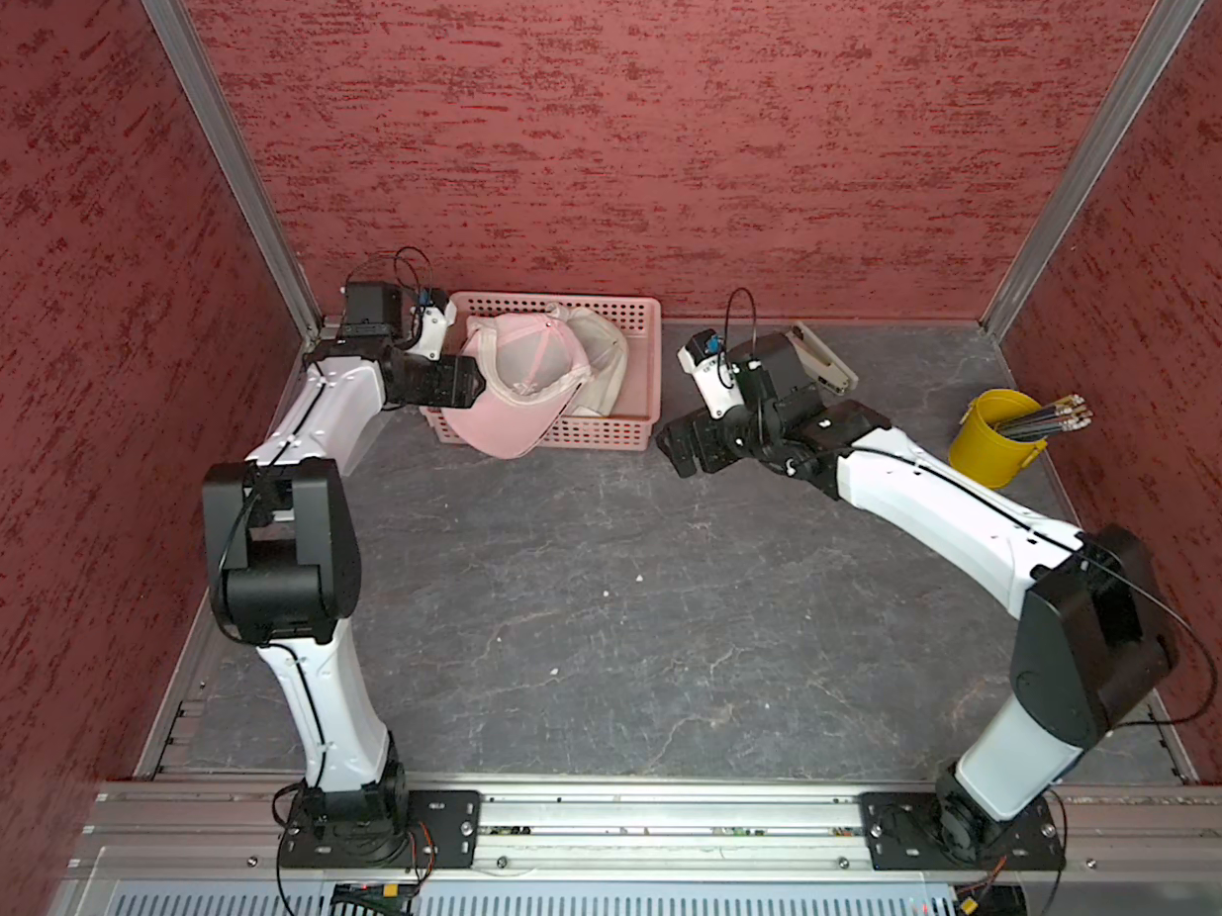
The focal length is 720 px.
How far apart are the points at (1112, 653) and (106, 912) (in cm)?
93.4
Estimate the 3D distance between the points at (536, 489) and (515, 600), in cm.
16.6
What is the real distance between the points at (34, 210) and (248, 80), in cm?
35.2
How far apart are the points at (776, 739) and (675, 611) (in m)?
0.185
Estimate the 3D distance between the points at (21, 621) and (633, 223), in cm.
87.2
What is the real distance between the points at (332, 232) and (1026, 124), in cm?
103.2
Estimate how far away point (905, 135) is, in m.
0.997
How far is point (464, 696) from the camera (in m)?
0.846
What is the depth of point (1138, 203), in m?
0.938
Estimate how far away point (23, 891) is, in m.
0.680
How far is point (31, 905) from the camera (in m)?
0.688
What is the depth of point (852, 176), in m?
1.056
